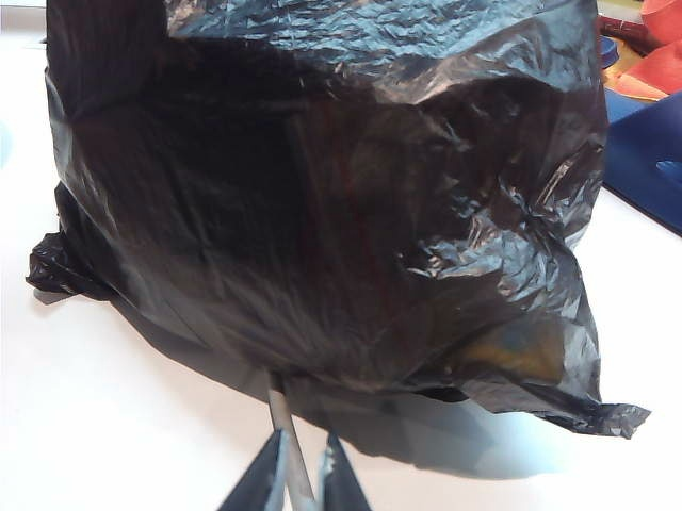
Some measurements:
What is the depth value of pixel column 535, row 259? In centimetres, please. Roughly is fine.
around 15 centimetres

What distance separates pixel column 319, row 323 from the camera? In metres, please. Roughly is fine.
around 0.16 metres

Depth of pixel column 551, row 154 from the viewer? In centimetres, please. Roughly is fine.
around 16 centimetres

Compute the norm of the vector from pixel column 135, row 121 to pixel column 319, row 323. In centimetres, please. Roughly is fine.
around 10 centimetres

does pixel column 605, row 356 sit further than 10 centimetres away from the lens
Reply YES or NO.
YES

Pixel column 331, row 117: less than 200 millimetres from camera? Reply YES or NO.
YES

